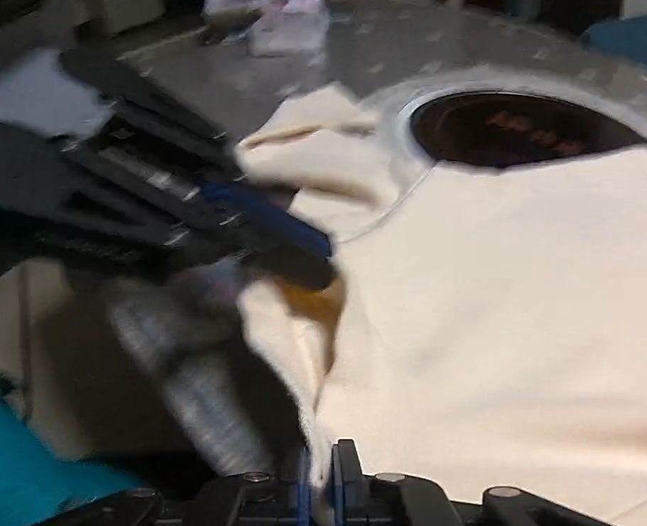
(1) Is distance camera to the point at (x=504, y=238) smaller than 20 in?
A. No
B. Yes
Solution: B.
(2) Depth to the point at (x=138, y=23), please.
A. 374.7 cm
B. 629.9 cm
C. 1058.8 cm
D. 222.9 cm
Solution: A.
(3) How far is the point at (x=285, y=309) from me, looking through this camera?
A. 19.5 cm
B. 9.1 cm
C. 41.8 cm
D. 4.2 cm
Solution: A.
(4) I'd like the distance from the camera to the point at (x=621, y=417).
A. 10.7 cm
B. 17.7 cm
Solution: B.
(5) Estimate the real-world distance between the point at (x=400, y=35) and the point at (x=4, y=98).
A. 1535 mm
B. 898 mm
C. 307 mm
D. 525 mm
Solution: D.
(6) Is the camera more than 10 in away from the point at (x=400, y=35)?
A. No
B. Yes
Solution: B.
